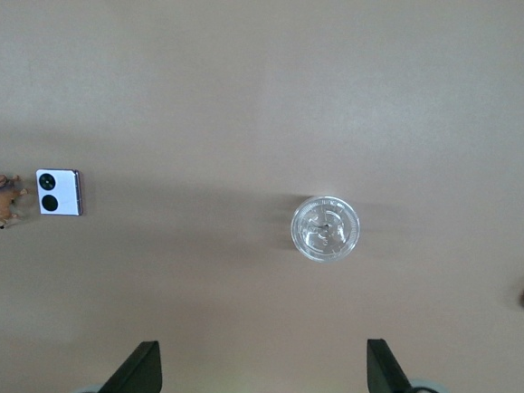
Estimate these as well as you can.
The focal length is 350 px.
(1) Check this for me: is the phone wider than 15 cm? Yes or no?
Solution: No.
(2) Which way does the lion statue need to move, left or right, to be horizontally centred in the photo?
Solution: right
(3) what's the camera-frame offset from the lion statue at (5,202) to the phone at (58,192) (left/right, up/down, forward/back)? [centimeters]
Solution: right: 9, up: 2 and forward: 1
